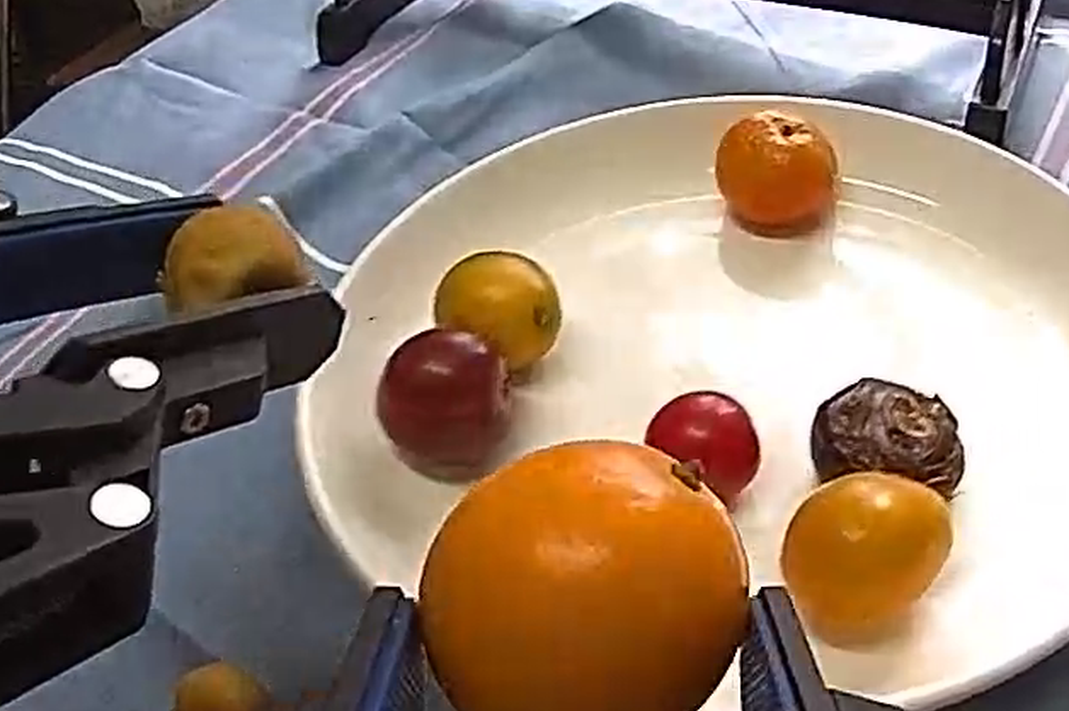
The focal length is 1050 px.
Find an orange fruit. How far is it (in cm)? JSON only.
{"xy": [581, 594], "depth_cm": 10.3}
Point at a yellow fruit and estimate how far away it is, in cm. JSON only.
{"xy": [496, 295], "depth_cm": 30.6}
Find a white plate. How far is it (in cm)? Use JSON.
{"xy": [969, 279], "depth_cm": 33.3}
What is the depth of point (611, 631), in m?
0.10
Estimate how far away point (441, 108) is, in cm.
45.1
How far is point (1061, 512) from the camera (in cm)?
25.4
